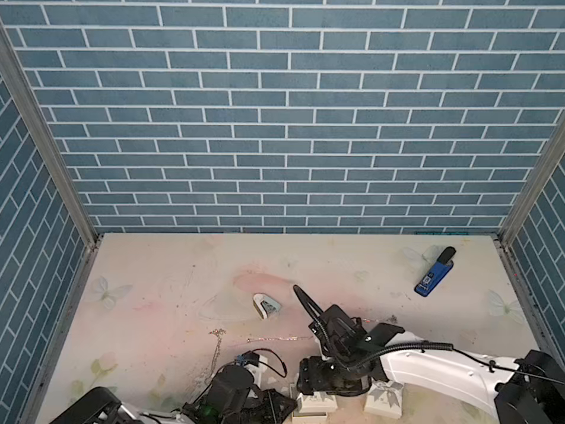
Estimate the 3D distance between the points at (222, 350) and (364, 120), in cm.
62.0
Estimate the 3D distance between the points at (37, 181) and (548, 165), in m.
1.229
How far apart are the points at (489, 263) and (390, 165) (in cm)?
39.4
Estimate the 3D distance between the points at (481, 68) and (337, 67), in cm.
30.0
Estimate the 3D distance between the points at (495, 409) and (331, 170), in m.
0.755
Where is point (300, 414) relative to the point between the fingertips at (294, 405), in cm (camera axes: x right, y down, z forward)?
1.1, 1.3, -1.6
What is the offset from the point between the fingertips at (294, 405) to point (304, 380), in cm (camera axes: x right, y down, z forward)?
1.6, -7.0, -8.1
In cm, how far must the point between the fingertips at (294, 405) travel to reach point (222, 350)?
22.2
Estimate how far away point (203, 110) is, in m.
0.983
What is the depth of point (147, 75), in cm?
91.9
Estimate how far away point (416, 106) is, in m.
0.975
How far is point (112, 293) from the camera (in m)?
1.110
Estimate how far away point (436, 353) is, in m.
0.583
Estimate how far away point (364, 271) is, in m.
1.163
